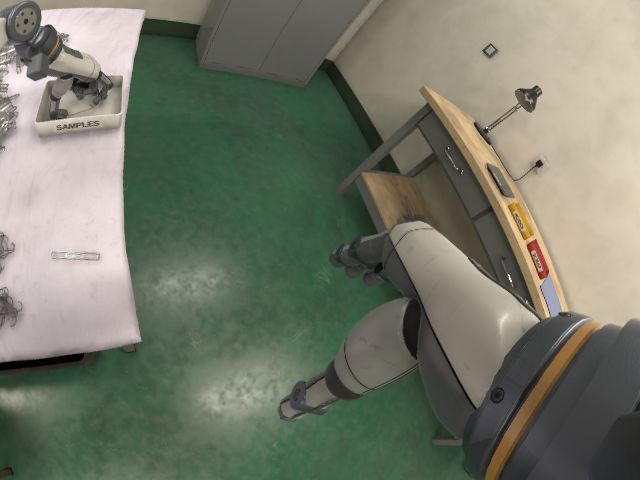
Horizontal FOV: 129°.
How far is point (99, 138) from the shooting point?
1.139ft

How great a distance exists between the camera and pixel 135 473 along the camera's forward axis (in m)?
0.580

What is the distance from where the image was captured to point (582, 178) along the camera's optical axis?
1.048 m

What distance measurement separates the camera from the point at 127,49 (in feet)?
1.465

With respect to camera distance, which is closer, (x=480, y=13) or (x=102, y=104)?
(x=102, y=104)

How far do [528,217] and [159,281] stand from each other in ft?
5.809

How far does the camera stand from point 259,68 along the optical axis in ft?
5.862

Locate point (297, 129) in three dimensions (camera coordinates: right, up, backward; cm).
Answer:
(-15.3, 75.1, -182.3)

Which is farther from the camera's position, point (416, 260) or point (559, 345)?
point (416, 260)

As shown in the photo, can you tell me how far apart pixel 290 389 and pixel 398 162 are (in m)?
1.722

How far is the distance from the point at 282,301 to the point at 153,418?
2.395ft

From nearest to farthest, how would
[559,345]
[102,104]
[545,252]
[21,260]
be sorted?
[559,345], [21,260], [102,104], [545,252]

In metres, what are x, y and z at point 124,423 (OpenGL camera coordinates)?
(-0.662, -0.621, -0.655)

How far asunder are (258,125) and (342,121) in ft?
2.783

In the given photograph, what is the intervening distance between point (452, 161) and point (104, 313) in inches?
48.79

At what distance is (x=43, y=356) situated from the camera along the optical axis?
20.3 cm

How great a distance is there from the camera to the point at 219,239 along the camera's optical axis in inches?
46.49

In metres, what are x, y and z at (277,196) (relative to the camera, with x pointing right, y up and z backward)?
(-0.223, 0.229, -1.468)

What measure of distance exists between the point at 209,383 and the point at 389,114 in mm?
2131

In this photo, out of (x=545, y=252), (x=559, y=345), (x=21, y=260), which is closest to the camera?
(x=559, y=345)

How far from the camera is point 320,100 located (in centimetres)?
218.0

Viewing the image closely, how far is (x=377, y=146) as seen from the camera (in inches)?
85.57

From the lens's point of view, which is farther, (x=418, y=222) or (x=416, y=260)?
(x=418, y=222)
